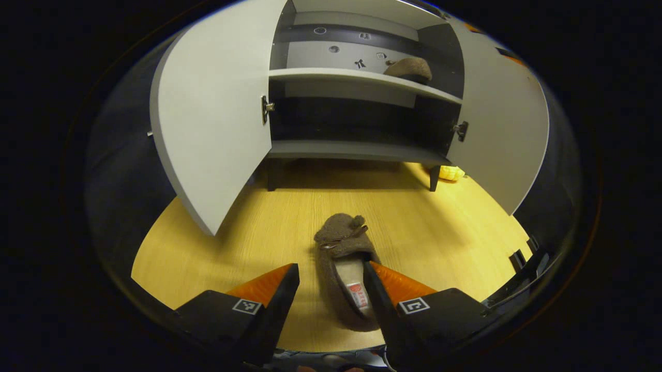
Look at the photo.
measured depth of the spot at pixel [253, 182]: 44.1 cm
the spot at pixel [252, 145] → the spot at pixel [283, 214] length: 18.4 cm
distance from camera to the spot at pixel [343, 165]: 54.1 cm
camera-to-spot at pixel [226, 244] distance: 26.3 cm
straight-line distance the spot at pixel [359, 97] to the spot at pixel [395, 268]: 60.1 cm
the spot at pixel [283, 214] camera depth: 34.9 cm
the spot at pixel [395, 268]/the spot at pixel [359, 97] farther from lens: The spot at pixel [359, 97]
